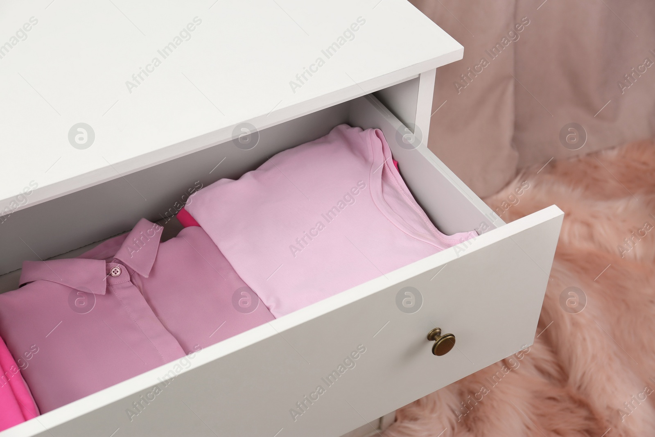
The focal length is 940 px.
What's the physical length of the pale pink folded garment at pixel (317, 219)?
Answer:
Roughly 305 mm.
The shirt collar — how long is it?
Answer:
Roughly 159 mm.
How much is the distance from the shirt collar at pixel (95, 268) to the pale pink folded garment at pixel (317, 219)?
Answer:
Roughly 252 mm.
